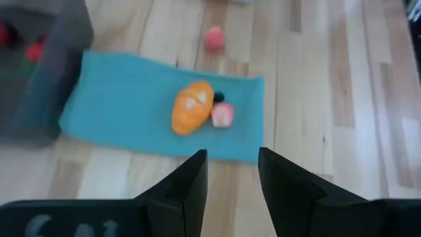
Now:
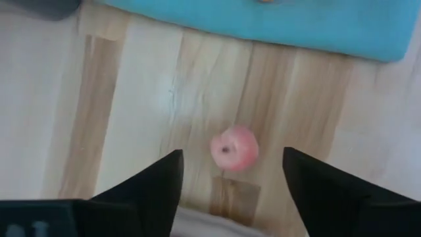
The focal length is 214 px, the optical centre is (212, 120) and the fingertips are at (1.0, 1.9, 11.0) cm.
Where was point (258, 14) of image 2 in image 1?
[179, 142]
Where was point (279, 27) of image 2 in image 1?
[193, 149]
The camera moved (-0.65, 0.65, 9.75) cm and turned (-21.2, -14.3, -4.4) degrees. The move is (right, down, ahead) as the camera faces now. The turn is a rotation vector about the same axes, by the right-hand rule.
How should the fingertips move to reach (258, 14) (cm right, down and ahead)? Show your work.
Match in image 1: (179, 142)
Lens distortion: small
With the camera's turn undone = (179, 142) rotated by (21.2, 14.3, 4.4) degrees = (235, 61)
Shift in y = 61 − 14 = 47 px
Pixels from centre = 61 − 120 = -59 px
Depth = (focal length × move down − pixels from centre × move ahead) / shift = (214 × 0.65 − (-59) × 9.75) / 47 = (139.1 − (-575.25)) / 47 = 714.35 / 47 = 15.2 cm
Right of the camera = (x − centre x) × depth / focal length = (258 − 212) × 15.2 / 214 = 3.3 cm
Down from the camera = (y − centre y) × depth / focal length = (14 − 120) × 15.2 / 214 = -7.5 cm
From the fingertips = (right, down, depth) − fingertips = (3.3, -7.5, 15.2) − (1.0, 1.9, 11.0) = (2.3, -9.4, 4.2) cm
Between the fingers? no
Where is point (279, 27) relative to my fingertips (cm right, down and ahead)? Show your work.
Match in image 1: (193, 149)
Lens distortion: small
With the camera's turn undone = (193, 149) rotated by (21.2, 14.3, 4.4) degrees = (248, 69)
Shift in y = 69 − 27 = 42 px
Pixels from centre = 69 − 120 = -51 px
Depth = (focal length × move down − pixels from centre × move ahead) / shift = (214 × 0.65 − (-51) × 9.75) / 42 = (139.1 − (-497.25)) / 42 = 636.35 / 42 = 15.2 cm
Right of the camera = (x − centre x) × depth / focal length = (279 − 212) × 15.2 / 214 = 4.8 cm
Down from the camera = (y − centre y) × depth / focal length = (27 − 120) × 15.2 / 214 = -6.6 cm
From the fingertips = (right, down, depth) − fingertips = (4.8, -6.6, 15.2) − (1.0, 1.9, 11.0) = (3.8, -8.5, 4.2) cm
Between the fingers? no
